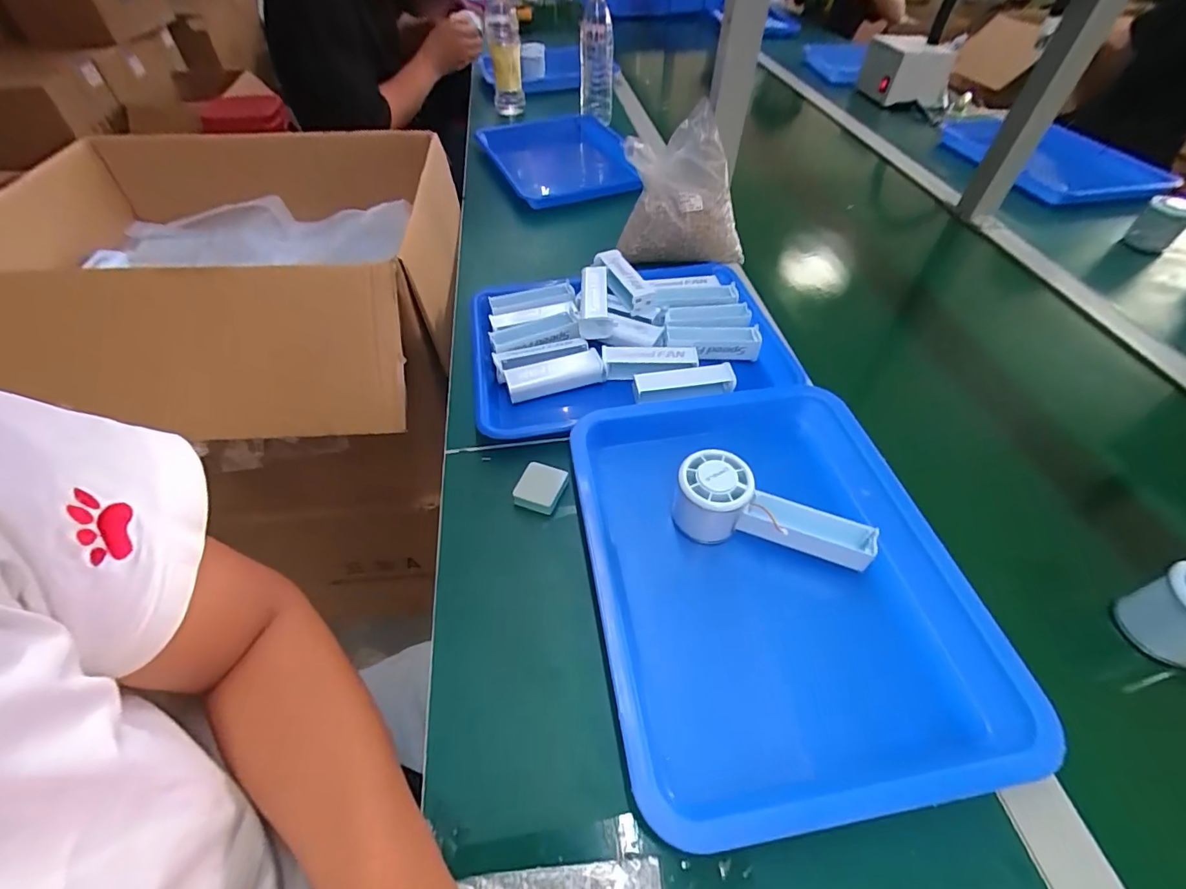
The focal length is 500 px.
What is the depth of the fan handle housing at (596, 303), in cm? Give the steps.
Endpoints: (594, 266), (594, 340)
Actual size: about 8.3 cm
Apparent size = 340 - 266 = 74 px
Distance = focal length * actual size / apparent size = 500 * 8.3 / 74 = 56.1 cm
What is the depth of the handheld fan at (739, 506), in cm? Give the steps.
Endpoints: (674, 495), (878, 532)
Actual size: about 16.3 cm
Apparent size = sqrt((878 - 674)^2 + (532 - 495)^2) = 207 px
Distance = focal length * actual size / apparent size = 500 * 16.3 / 207 = 39.4 cm
